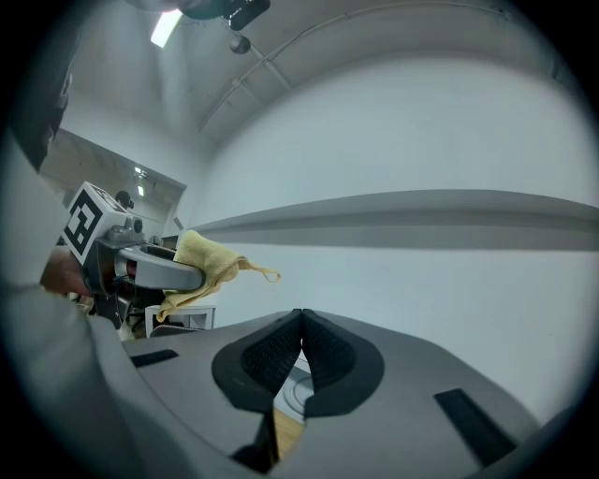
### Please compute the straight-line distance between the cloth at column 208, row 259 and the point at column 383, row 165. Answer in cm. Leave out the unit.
58.1

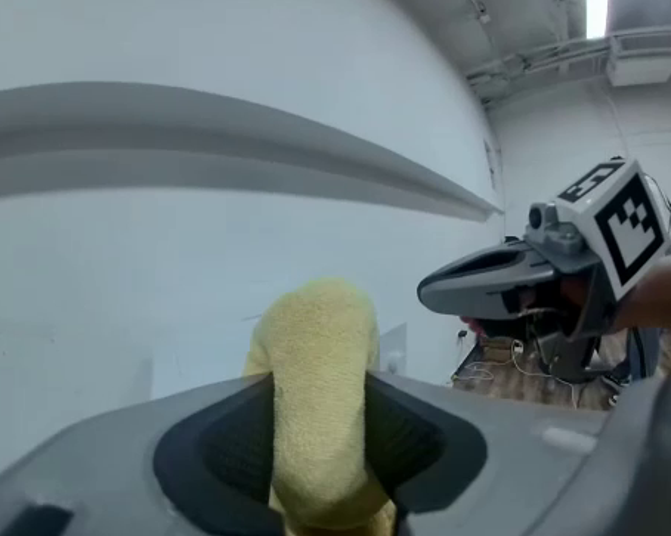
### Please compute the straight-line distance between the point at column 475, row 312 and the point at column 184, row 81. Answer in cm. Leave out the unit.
57.2

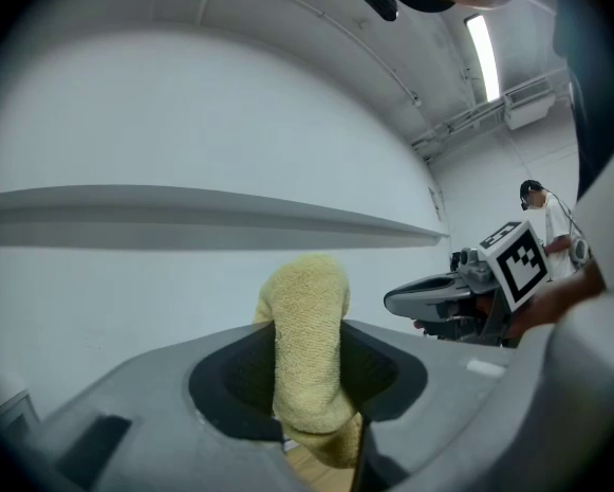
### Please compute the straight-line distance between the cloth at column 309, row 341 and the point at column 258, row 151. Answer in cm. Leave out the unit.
63.5

